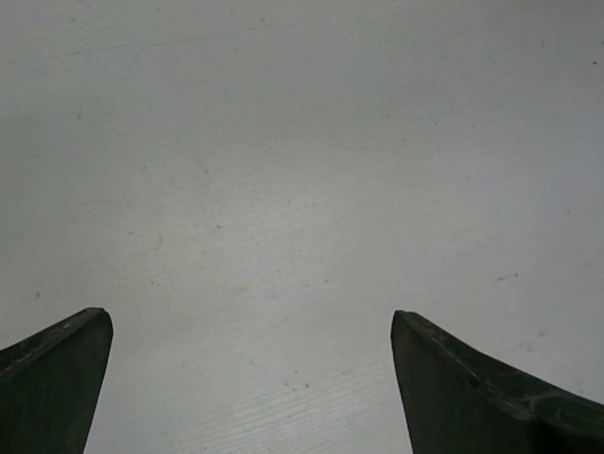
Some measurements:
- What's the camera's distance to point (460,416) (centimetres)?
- ~9.7 centimetres
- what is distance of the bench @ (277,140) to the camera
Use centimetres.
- ~36.6 centimetres
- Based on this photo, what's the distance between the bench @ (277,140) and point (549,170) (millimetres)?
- ~223 millimetres
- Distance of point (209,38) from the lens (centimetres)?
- ~36.4 centimetres
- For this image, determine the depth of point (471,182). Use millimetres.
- ~405 millimetres
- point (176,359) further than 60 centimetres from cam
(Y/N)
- N
